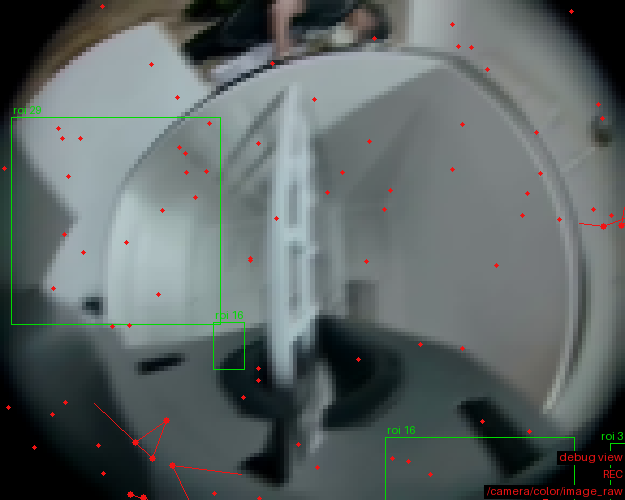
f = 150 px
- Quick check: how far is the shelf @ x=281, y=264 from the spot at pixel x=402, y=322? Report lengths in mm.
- 220 millimeters
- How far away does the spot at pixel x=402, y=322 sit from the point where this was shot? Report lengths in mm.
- 184 millimeters
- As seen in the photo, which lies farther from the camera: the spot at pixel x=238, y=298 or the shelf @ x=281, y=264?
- the spot at pixel x=238, y=298
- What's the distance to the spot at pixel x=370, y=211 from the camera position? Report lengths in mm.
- 216 millimeters
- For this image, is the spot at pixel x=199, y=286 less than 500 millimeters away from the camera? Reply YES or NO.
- YES
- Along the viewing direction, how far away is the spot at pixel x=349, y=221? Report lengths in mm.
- 219 millimeters
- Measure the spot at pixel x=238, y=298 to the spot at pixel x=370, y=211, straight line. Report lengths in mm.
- 262 millimeters
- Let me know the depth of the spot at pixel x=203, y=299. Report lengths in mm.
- 233 millimeters
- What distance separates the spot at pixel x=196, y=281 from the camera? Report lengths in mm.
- 225 millimeters
